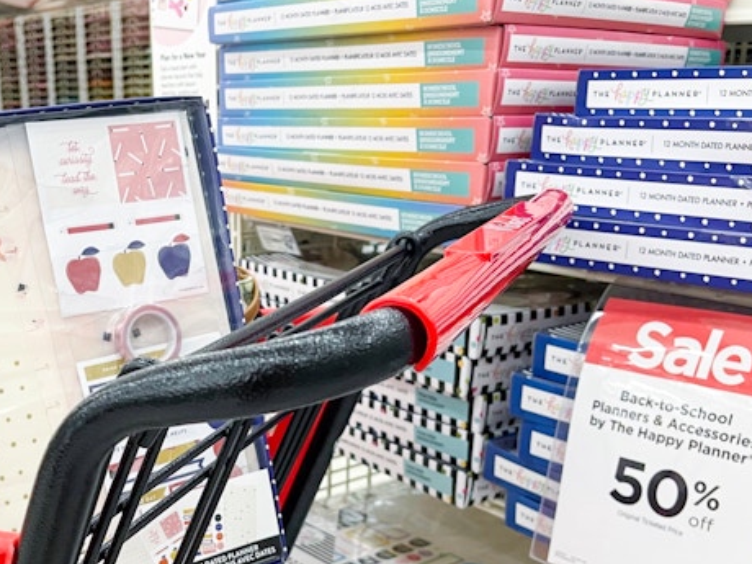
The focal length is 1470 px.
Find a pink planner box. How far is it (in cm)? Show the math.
Location: (604, 48)
Edges: (499, 43), (725, 53)
Apparent span = sqrt((725 - 499)^2 + (53 - 43)^2) = 226 px
True span ≈ 19.9 cm
Depth = focal length * true span / apparent span = 1470 * 19.9 / 226 = 129.4 cm
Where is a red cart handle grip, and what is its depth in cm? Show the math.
Location: (474, 272)
Edges: (414, 324), (566, 195)
Apparent span = sqrt((566 - 414)^2 + (324 - 195)^2) = 199 px
True span ≈ 11.7 cm
Depth = focal length * true span / apparent span = 1470 * 11.7 / 199 = 86.4 cm
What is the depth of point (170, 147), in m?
1.099
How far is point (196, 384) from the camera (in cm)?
74.9
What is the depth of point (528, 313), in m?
1.340
